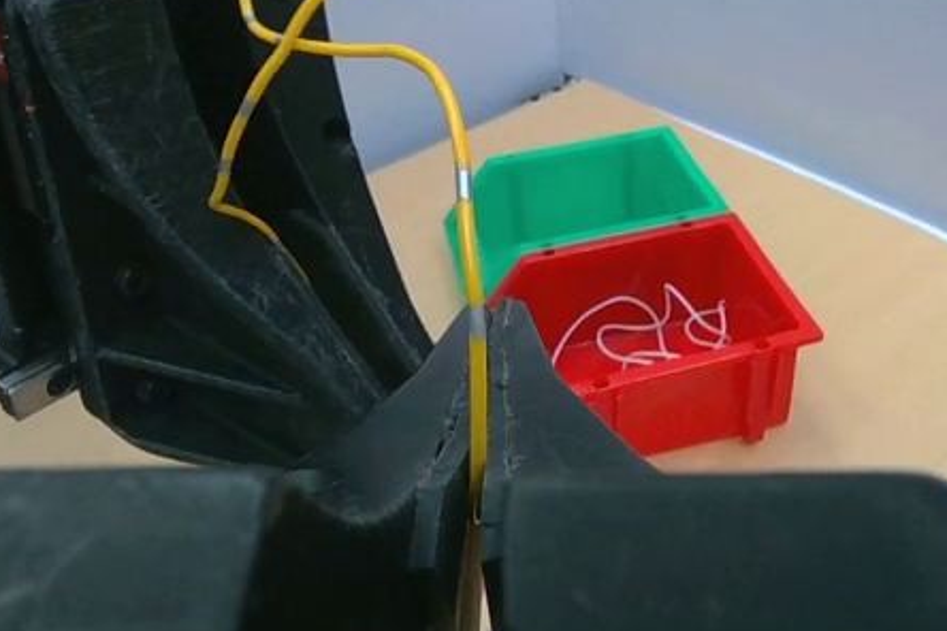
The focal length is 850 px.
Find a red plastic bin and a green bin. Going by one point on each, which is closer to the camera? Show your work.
Red plastic bin: pixel (707, 395), depth ≈ 45.3 cm
Green bin: pixel (555, 197), depth ≈ 63.5 cm
Compare the depths: 45.3 < 63.5
Closer: red plastic bin
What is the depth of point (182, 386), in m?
0.176
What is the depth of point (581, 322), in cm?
54.7
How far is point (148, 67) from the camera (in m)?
0.147
